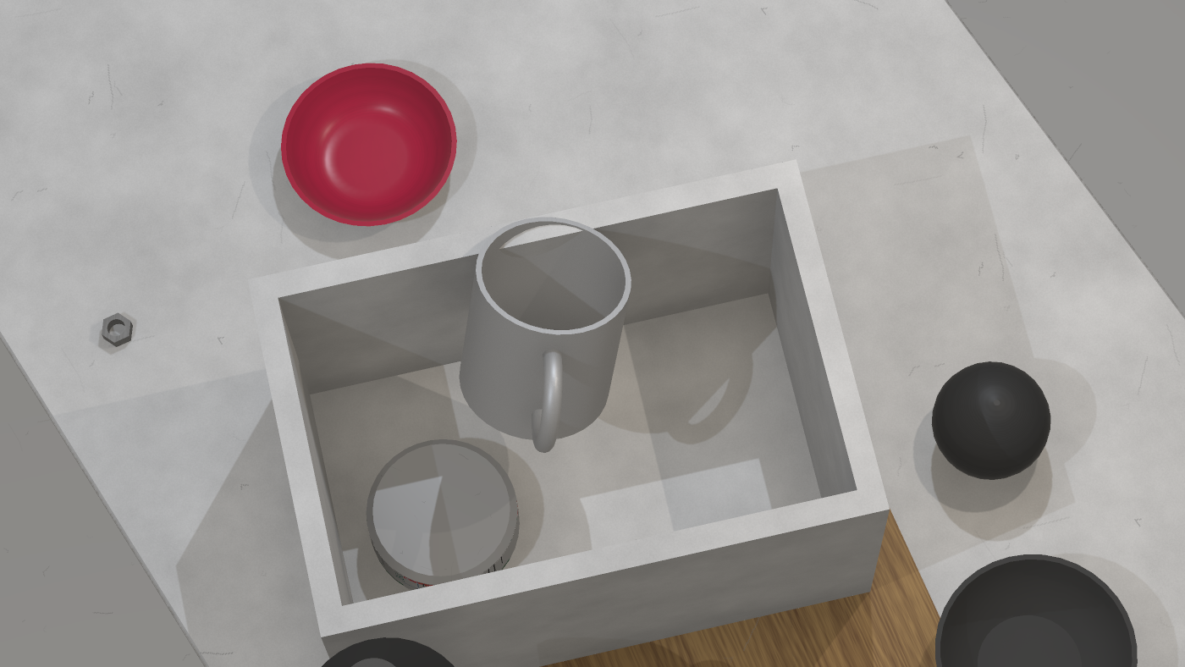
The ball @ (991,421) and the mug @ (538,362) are 0.27 metres apart.
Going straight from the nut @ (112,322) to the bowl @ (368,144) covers 0.18 metres.
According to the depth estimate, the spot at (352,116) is 1.96 metres from the camera.
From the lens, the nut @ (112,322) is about 1.92 metres away.
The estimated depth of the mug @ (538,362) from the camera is 1.72 metres.
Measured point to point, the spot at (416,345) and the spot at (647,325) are 0.14 metres apart.
